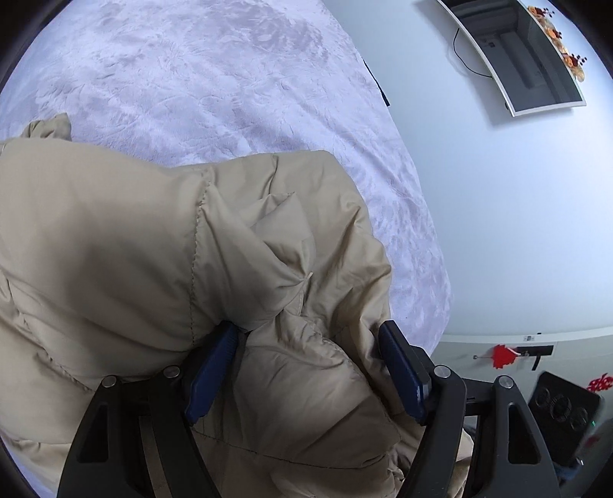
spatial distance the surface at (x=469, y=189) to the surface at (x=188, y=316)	124.2 cm
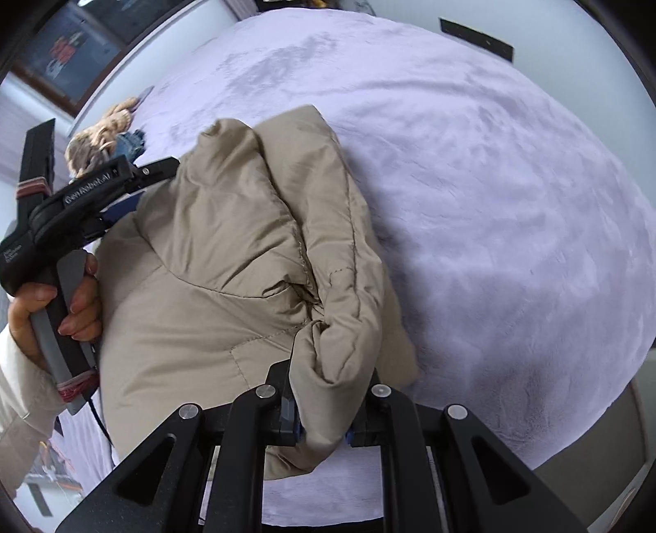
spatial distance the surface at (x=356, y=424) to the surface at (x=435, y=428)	2.5 cm
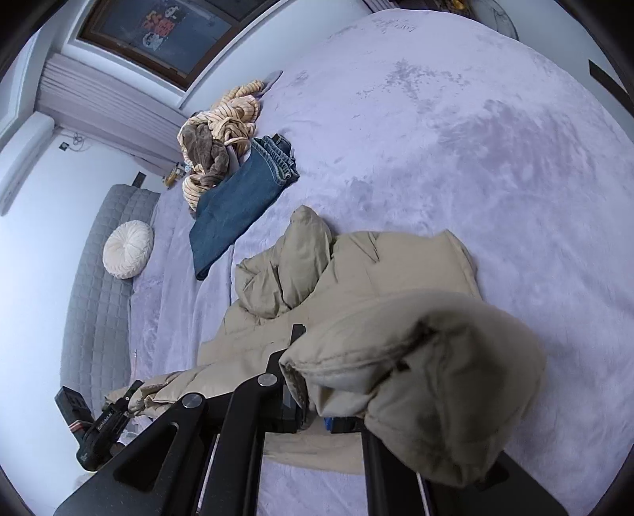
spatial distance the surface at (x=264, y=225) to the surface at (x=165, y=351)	58.2 cm
